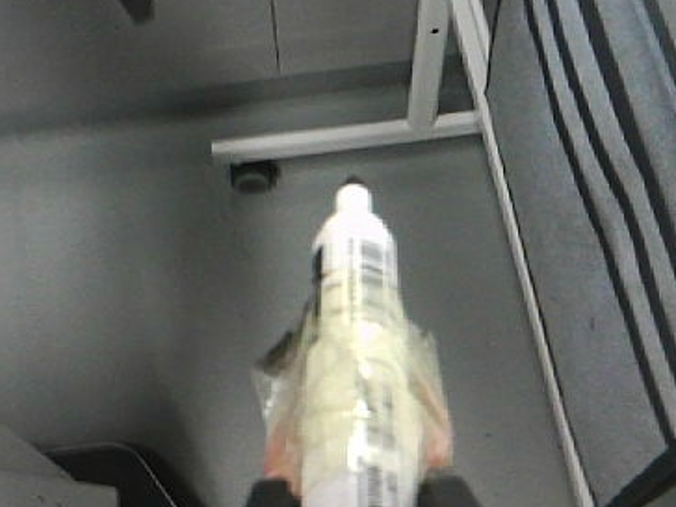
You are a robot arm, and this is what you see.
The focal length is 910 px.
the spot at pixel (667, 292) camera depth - 47.9 cm
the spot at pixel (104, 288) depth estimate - 120.6 cm
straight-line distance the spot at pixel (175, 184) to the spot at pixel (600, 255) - 82.0 cm
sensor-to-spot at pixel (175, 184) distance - 127.9 cm
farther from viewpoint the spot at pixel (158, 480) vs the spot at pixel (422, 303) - the spot at pixel (422, 303)
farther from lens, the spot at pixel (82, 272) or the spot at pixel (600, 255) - the spot at pixel (82, 272)
